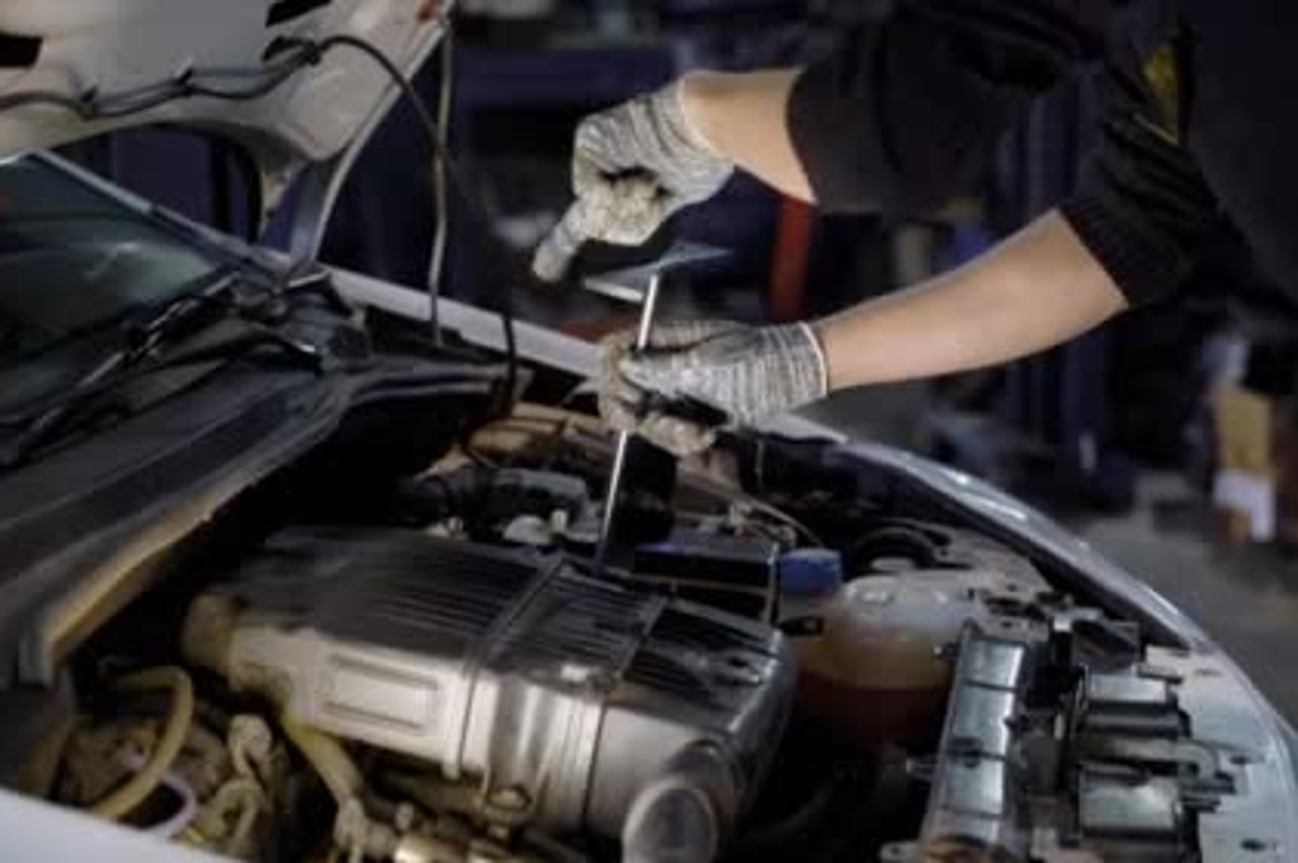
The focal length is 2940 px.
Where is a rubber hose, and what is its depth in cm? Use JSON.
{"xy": [161, 747], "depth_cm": 187.4}
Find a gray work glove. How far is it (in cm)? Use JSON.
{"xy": [707, 377], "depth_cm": 225.6}
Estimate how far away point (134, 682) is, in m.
1.958
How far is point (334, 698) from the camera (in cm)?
193.6
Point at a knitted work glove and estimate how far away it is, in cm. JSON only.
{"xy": [630, 177], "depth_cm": 229.0}
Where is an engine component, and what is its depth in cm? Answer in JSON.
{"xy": [497, 667], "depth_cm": 192.5}
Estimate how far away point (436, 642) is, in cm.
194.2
